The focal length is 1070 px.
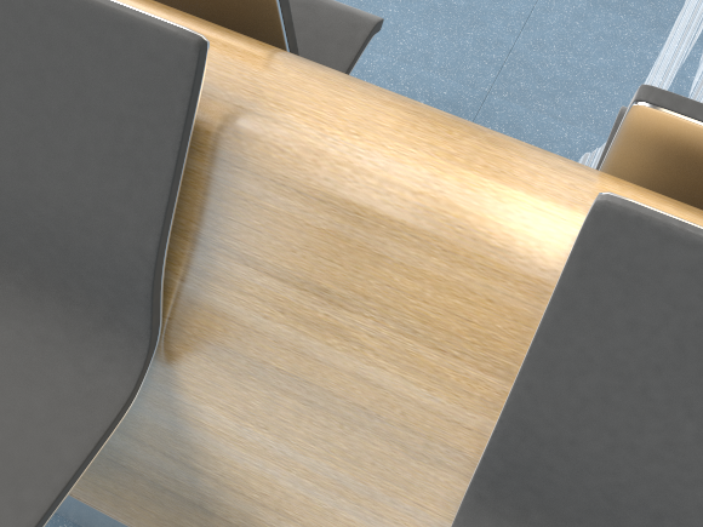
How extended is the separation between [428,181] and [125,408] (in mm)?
556

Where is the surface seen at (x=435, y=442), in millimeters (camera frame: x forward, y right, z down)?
(1457, 110, 236)

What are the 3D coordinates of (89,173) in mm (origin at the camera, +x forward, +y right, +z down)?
(1360, -338, -115)

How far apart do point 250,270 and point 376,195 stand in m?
0.22

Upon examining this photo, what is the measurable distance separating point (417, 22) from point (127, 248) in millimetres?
1475

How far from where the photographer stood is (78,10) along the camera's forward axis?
1262mm

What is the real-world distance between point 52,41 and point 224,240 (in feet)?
1.12

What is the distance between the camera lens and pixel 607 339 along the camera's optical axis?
1.22 metres

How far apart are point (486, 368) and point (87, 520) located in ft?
2.57

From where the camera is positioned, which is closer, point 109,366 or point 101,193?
point 101,193

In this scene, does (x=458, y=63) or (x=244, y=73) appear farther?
(x=458, y=63)

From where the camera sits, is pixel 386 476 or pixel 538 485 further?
pixel 386 476

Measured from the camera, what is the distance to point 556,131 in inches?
98.0

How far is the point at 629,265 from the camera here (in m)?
1.17

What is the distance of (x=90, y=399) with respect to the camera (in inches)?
59.4

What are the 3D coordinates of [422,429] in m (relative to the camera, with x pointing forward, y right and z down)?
(1.46, 0.09, 0.22)

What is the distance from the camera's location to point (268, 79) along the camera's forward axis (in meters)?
1.36

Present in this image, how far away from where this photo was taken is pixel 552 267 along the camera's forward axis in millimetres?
1283

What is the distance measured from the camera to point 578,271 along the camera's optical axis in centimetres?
120

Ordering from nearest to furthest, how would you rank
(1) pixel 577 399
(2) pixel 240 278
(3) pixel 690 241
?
(3) pixel 690 241 < (1) pixel 577 399 < (2) pixel 240 278

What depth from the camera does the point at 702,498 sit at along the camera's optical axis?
1.27 m

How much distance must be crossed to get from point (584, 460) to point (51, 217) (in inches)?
29.2

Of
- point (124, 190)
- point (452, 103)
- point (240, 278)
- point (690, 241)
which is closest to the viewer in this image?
point (690, 241)
